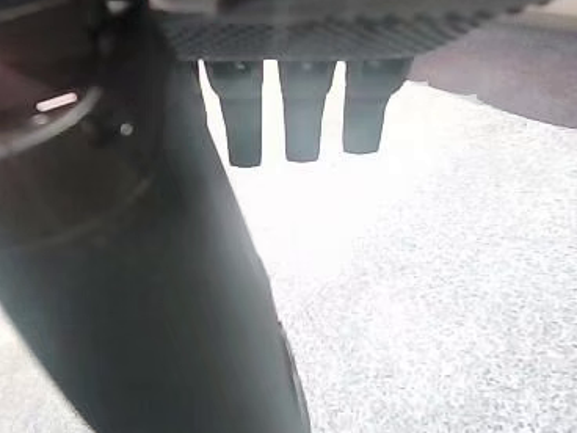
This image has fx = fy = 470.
* **depth of the point at <424, 322>:** 519 mm
* **larger camera distance the point at <472, 115> or the point at <177, 419>:** the point at <472, 115>
* **camera depth of the point at <286, 344>:** 91 mm
* **less depth (the point at <350, 369> vs the point at <207, 264>):** the point at <207, 264>
* **the point at <540, 232> depth estimate:** 529 mm
